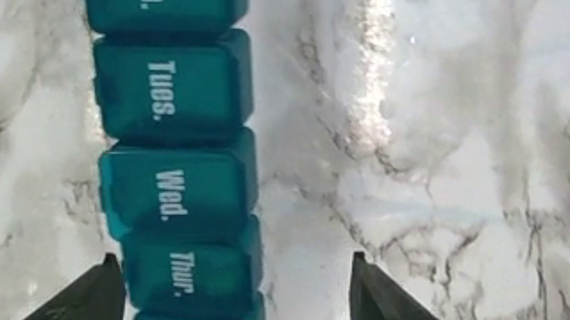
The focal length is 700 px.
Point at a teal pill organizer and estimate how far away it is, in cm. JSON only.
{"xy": [165, 92], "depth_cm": 18.1}
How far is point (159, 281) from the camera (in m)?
0.202
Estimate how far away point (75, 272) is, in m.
0.316
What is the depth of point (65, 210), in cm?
31.6
